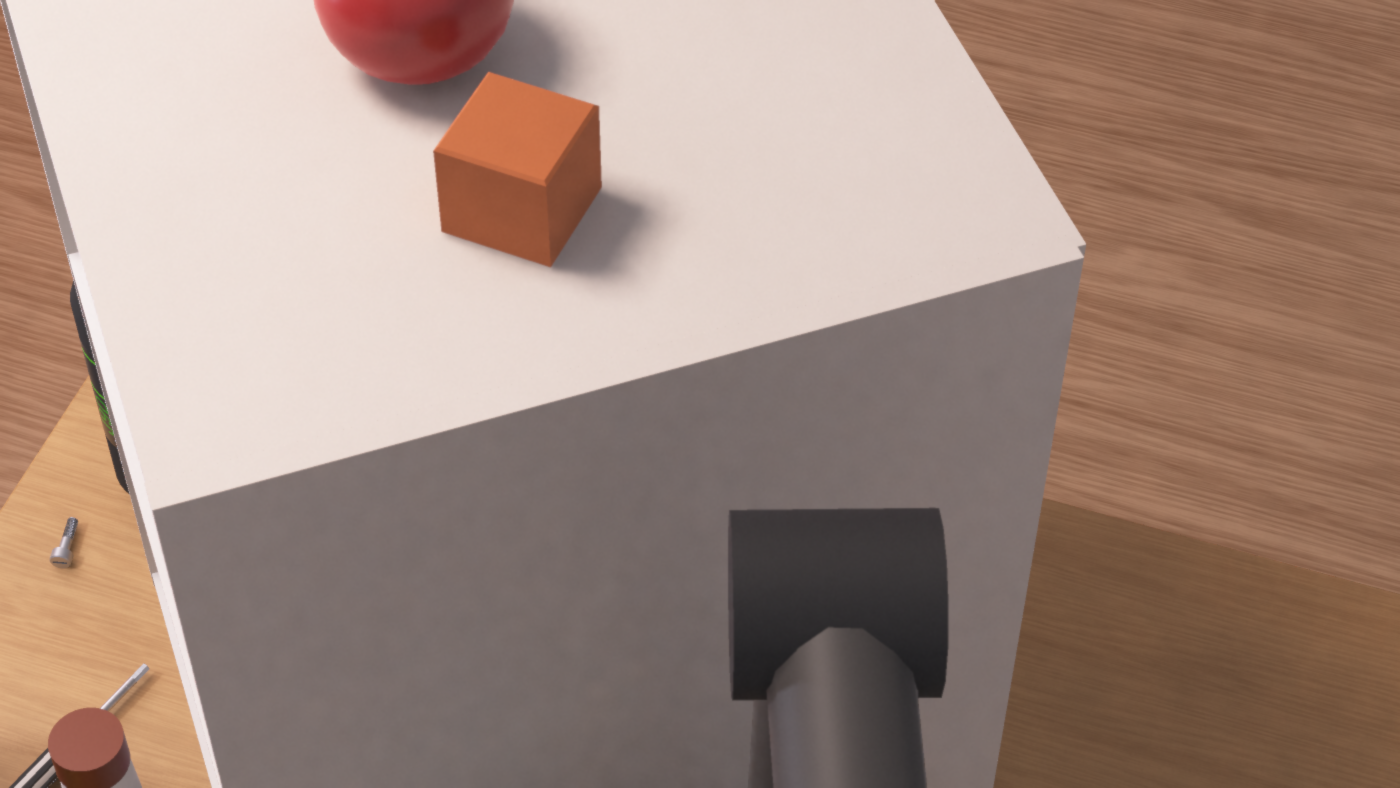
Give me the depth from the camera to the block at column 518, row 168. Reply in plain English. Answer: Looks like 83 centimeters.
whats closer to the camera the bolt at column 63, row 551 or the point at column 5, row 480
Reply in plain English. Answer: the bolt at column 63, row 551
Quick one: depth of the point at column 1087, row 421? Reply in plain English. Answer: Looks like 236 centimeters.
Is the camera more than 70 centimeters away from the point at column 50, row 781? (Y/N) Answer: Y.
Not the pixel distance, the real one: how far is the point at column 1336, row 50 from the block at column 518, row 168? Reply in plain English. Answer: Approximately 200 centimeters.
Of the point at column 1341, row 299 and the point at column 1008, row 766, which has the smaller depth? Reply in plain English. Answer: It looks like the point at column 1008, row 766 is nearer.
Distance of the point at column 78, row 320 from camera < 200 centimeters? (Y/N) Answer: Y.
